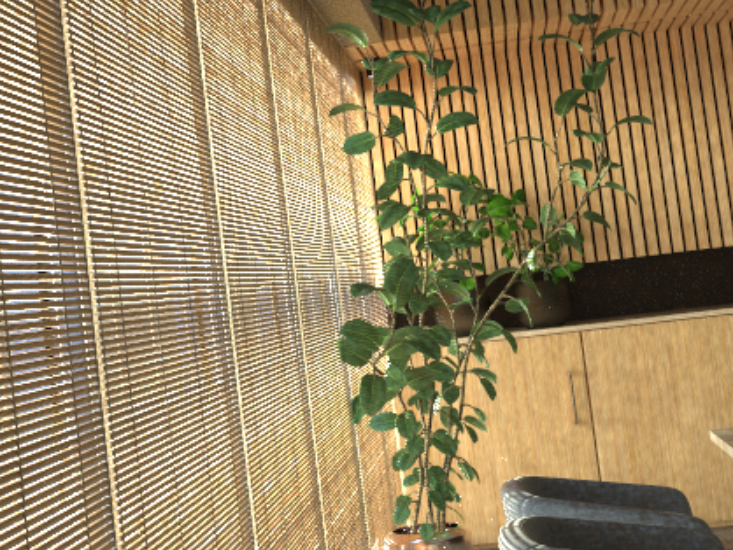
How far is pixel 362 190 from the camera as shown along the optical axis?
30.5 feet

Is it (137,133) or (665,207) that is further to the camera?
(665,207)

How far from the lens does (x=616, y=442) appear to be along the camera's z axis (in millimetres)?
9474

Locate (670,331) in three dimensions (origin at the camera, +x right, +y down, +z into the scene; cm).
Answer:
(181, 33, 945)

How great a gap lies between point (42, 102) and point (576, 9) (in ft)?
21.4

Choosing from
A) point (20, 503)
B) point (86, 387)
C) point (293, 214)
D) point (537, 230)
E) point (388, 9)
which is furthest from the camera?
point (537, 230)

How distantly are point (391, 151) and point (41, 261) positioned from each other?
756 cm

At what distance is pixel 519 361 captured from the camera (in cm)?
953

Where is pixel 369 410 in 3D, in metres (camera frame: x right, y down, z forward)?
(0.01, 0.60, 7.03)

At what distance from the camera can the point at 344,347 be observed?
715cm

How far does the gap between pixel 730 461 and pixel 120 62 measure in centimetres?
672

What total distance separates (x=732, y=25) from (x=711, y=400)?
8.00ft

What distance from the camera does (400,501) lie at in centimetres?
784

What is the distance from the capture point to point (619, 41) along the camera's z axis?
33.0ft

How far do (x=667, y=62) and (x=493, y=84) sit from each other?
112cm

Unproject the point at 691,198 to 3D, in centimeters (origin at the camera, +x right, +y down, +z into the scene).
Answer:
(208, -50, 1007)

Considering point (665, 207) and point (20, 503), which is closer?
point (20, 503)

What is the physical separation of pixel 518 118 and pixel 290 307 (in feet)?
15.6

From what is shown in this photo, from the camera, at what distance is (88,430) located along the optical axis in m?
3.00

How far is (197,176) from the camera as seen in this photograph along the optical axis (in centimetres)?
422

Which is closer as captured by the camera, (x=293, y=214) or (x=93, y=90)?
(x=93, y=90)

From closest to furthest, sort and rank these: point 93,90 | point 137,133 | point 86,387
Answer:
point 86,387 → point 93,90 → point 137,133

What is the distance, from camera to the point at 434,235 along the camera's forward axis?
337 inches
